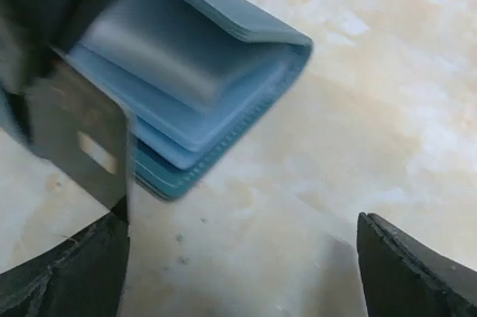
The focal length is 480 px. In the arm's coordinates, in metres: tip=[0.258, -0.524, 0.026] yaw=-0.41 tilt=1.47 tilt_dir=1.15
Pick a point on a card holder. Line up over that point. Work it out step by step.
Card holder: pixel (199, 60)
Where the gripper would land: (238, 239)
Gap right in the image: about -0.016 m
Gap up in the image: about 0.051 m
Image right, in the arm's axes = (cos(yaw), sin(yaw)) = (cos(-0.41), sin(-0.41)) = (0.917, -0.399)
Image up, in the arm's axes = (-sin(yaw), cos(yaw)) = (0.399, 0.917)
Move = gap right * image right + gap up * image up = -0.016 * (0.917, -0.399) + 0.051 * (0.399, 0.917) = (0.006, 0.053) m
Goal = tip + move = (0.258, -0.524) + (0.006, 0.053) = (0.264, -0.471) m
Distance to move = sqrt(0.006^2 + 0.053^2) = 0.053 m
Lined up to begin with (within 0.02 m)? 0.053 >= 0.02, so no
